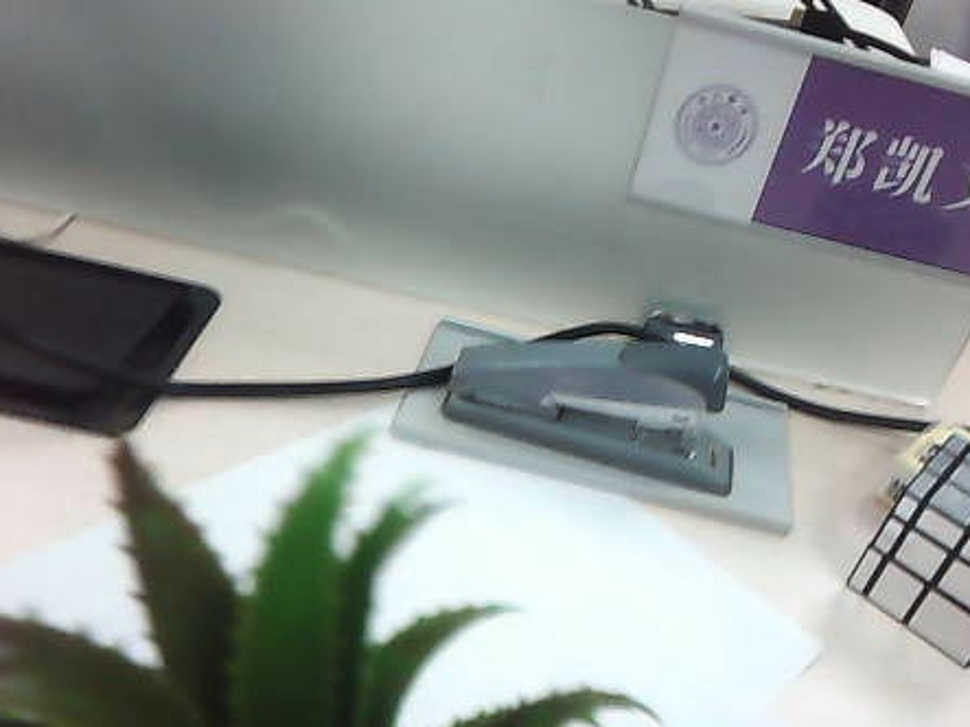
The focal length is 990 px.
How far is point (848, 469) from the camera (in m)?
0.482
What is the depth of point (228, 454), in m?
0.406
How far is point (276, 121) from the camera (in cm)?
47.6
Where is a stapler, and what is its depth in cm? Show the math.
Pixel: (627, 406)
Endpoints: (459, 355), (705, 417)
Apparent span = √((705 − 459)² + (417 − 355)²) = 254 px
Actual span ≈ 11.1 cm
Depth = focal length × actual span ÷ apparent span = 990 × 11.1 ÷ 254 = 43.3 cm
